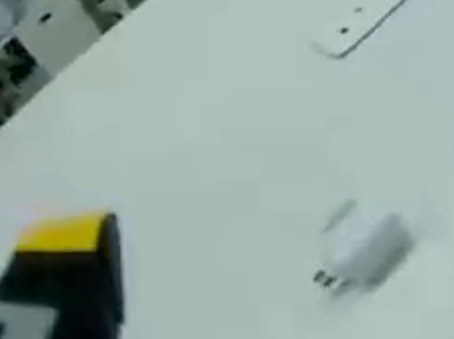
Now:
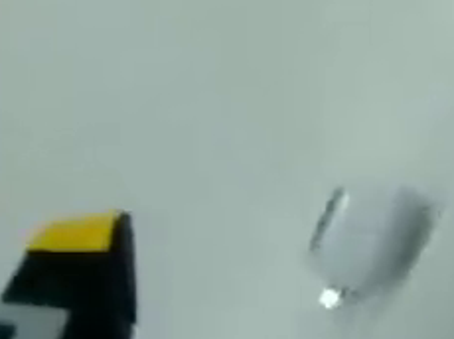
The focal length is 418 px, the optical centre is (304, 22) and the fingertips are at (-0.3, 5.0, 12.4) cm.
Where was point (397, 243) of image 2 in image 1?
[391, 245]
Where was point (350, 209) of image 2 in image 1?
[354, 212]
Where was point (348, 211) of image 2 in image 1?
[353, 213]
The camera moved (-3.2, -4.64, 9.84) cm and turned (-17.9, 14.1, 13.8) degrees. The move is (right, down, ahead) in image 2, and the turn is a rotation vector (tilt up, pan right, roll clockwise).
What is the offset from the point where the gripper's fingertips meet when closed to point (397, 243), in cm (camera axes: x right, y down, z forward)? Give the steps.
Same point in image 1: (391, 245)
Lens distortion: noticeable, but triangulation still works here
Without the rotation = (391, 245) rotated by (17.9, -14.1, -13.8) degrees = (313, 82)
Shift in y = 82 - 243 = -161 px
Pixels from centre = 82 - 22 = 60 px
Depth = (focal length × move down - pixels from centre × move ahead) / shift = (418 × (-4.64) - 60 × 9.84) / (-161) = (-1939.52 - 590.4) / (-161) = -2529.92 / (-161) = 15.7 cm
Right of the camera ≈ 4.0 cm
Down from the camera ≈ 9.5 cm
Offset = (right, down, depth) - fingertips = (4.0, 9.5, 15.7) - (-0.3, 5.0, 12.4) = (4.3, 4.5, 3.3) cm
Would the fingertips close on that exact spot? no
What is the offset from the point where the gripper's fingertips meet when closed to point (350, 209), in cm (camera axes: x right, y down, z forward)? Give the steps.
Same point in image 1: (354, 212)
Lens distortion: noticeable, but triangulation still works here
Without the rotation = (354, 212) rotated by (17.9, -14.1, -13.8) degrees = (276, 66)
Shift in y = 66 - 209 = -143 px
Pixels from centre = 66 - 22 = 44 px
Depth = (focal length × move down - pixels from centre × move ahead) / shift = (418 × (-4.64) - 44 × 9.84) / (-143) = (-1939.52 - 432.96) / (-143) = -2372.48 / (-143) = 16.6 cm
Right of the camera ≈ 2.0 cm
Down from the camera ≈ 8.1 cm
Offset = (right, down, depth) - fingertips = (2.0, 8.1, 16.6) - (-0.3, 5.0, 12.4) = (2.3, 3.1, 4.2) cm
Would the fingertips close on that exact spot? no
